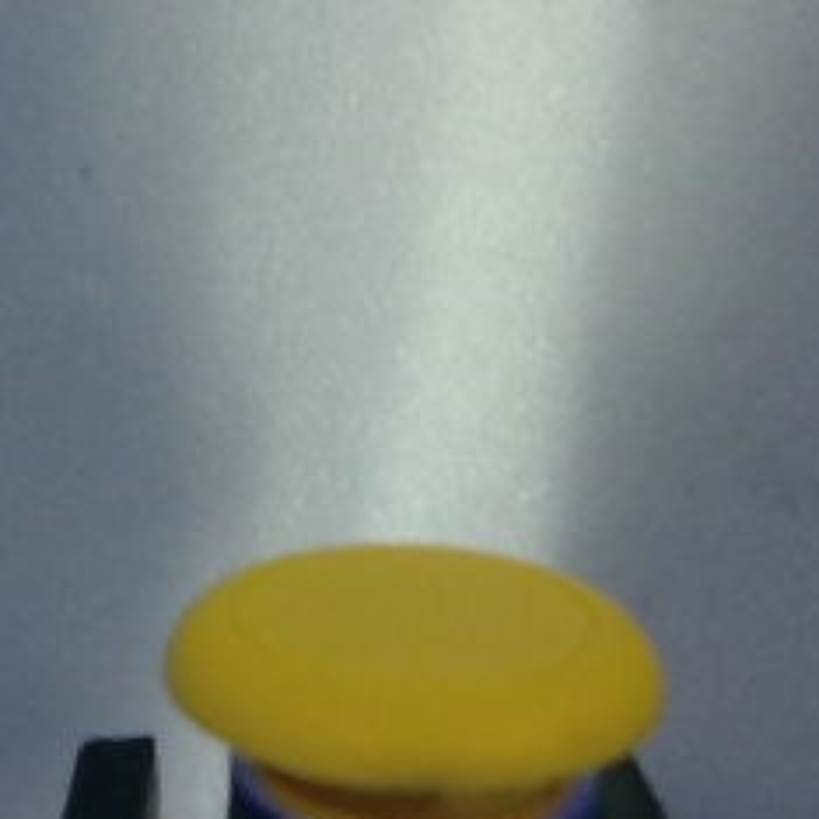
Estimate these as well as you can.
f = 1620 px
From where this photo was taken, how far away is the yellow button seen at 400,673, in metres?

0.141 m.

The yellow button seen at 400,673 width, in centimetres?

4.4 cm.

